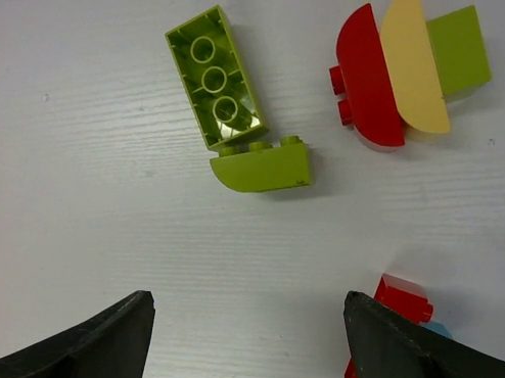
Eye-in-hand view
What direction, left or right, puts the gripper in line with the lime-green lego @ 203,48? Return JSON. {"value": "left"}
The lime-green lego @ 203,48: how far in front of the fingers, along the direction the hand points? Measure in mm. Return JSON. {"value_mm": 129}
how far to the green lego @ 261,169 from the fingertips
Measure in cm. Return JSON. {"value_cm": 7.1}
